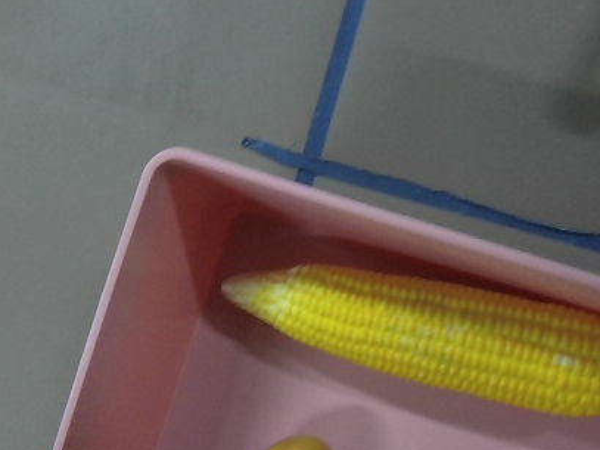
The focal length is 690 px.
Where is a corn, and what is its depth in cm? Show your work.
Location: (547, 357)
Edges: (419, 381), (441, 281)
Apparent size = sqrt((441 - 419)^2 + (381 - 281)^2) = 102 px
Physical size: about 4.6 cm
Depth = focal length * physical size / apparent size = 690 * 4.6 / 102 = 31.1 cm
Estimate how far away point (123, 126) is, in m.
0.373
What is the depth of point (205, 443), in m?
0.358
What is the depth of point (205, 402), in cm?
35.8
